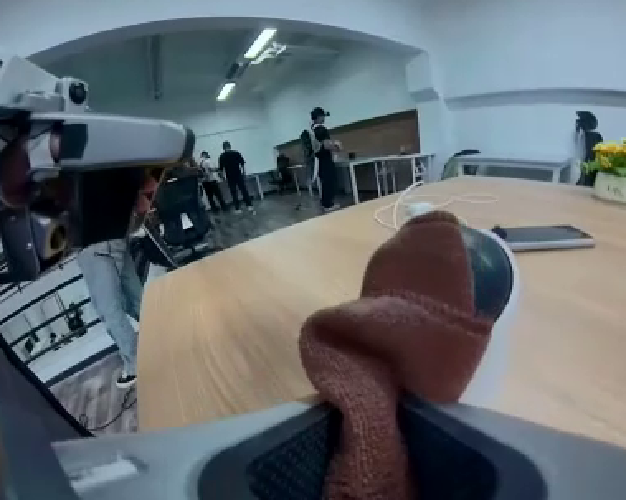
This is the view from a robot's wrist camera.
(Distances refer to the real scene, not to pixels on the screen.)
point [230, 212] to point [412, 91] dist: 451 centimetres
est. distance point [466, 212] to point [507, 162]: 189 centimetres
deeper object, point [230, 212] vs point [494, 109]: point [230, 212]
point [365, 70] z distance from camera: 359 centimetres
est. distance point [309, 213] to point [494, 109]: 307 centimetres
